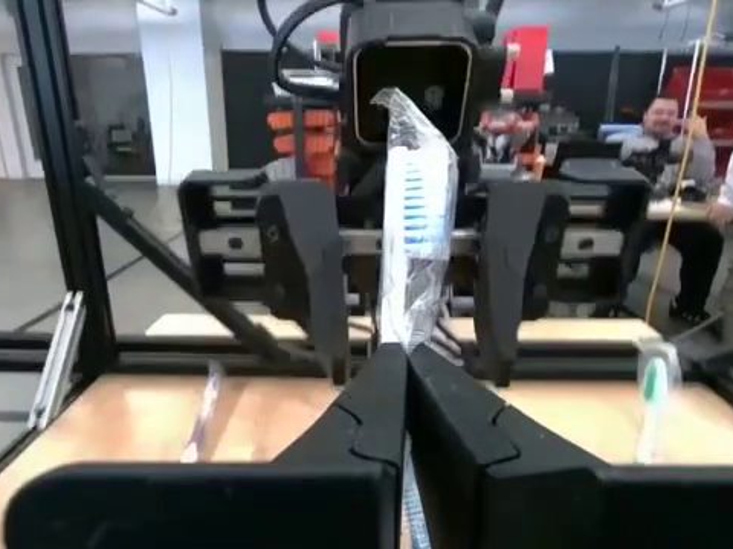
[request] Tell me how far into the scene point (455, 516) sits, measured from the camera. [cm]
[reply] Close to 6.9 cm.
[request] Tell me how far into the scene the wrapped toothbrush at (411, 200) sits, measured from the camera. [cm]
[reply] Roughly 12.7 cm from the viewpoint.
[request] What is the depth value of point (582, 46), in cm?
[reply] Close to 449.8 cm.
[request] Depth-wise, point (631, 420) or point (304, 443): which comes first?
[reply] Point (304, 443), I think.
[request] From where this photo was taken, how far away is point (435, 465), in cm?
[reply] I'd say 7.9 cm.
